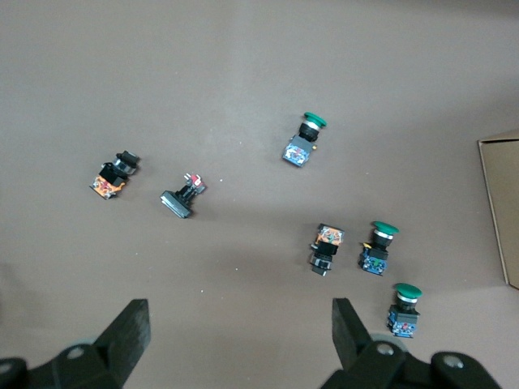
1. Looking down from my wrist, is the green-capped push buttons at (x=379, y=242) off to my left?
no
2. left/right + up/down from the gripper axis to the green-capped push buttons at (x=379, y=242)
right by 197 mm and down by 50 mm
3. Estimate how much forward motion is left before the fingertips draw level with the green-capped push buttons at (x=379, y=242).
about 316 mm
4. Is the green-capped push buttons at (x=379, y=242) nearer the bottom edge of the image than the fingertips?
no
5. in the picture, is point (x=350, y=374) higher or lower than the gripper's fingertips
lower
